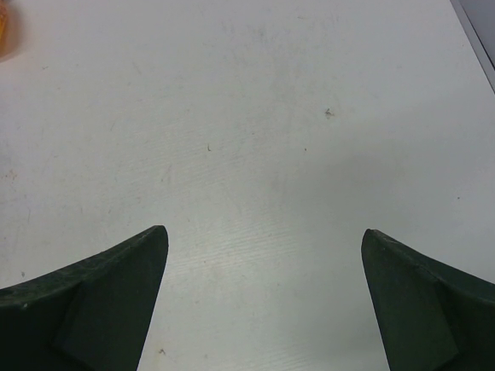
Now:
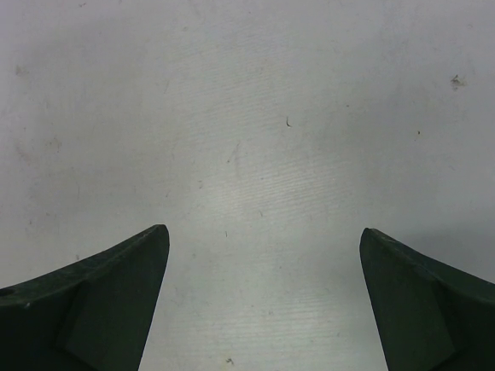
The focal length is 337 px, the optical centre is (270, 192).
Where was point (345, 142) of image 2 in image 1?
[252, 160]
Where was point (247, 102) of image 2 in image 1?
[177, 135]
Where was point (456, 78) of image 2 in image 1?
[328, 110]
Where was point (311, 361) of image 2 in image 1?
[232, 340]
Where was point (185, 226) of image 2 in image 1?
[125, 235]
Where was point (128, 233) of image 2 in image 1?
[73, 246]
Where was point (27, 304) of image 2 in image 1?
on the gripper
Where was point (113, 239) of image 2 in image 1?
[59, 253]
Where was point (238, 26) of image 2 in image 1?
[170, 81]
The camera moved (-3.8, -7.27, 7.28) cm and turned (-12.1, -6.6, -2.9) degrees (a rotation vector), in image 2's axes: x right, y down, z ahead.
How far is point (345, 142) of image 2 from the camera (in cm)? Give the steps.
Match in image 1: (252, 160)
Lens distortion: small
With the camera's turn undone = (252, 160) rotated by (12.1, 6.6, 2.9) degrees = (295, 86)
Shift in y = 86 - 142 = -56 px
Pixels from centre = 86 - 192 = -106 px
Depth = (focal length × move down - pixels from centre × move ahead) / shift = (337 × (-7.27) - (-106) × 7.28) / (-56) = (-2449.99 - (-771.68)) / (-56) = -1678.31 / (-56) = 30.0 cm
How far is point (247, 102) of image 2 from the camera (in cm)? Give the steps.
Match in image 1: (177, 135)
Lens distortion: small
With the camera's turn undone = (177, 135) rotated by (12.1, 6.6, 2.9) degrees = (218, 56)
Shift in y = 56 - 102 = -46 px
Pixels from centre = 56 - 192 = -136 px
Depth = (focal length × move down - pixels from centre × move ahead) / shift = (337 × (-7.27) - (-136) × 7.28) / (-46) = (-2449.99 - (-990.08)) / (-46) = -1459.91 / (-46) = 31.7 cm
